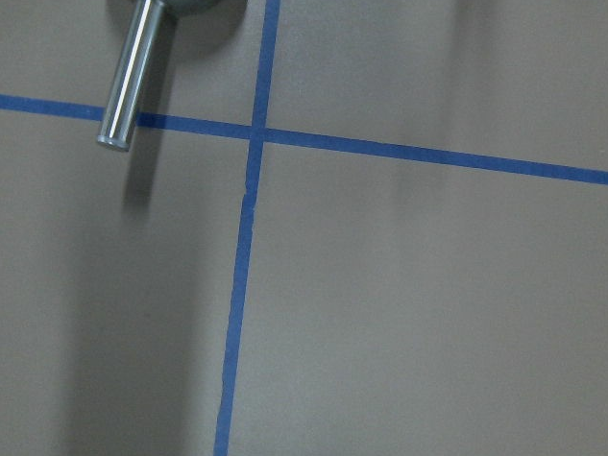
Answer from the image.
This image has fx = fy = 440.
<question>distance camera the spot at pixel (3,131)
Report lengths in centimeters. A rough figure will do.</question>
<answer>Depth: 31 cm.</answer>
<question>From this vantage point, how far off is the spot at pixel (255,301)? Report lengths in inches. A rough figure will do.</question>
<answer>13 in, roughly.</answer>
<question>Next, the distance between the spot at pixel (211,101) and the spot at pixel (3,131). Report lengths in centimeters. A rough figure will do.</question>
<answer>About 15 cm, straight-line.</answer>
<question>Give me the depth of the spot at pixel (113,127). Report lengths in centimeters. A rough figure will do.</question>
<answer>Depth: 26 cm.</answer>
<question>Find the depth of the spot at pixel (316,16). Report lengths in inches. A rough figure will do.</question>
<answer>The camera is 12 in from the spot at pixel (316,16).</answer>
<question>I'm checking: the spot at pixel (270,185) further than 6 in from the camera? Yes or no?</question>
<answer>Yes</answer>
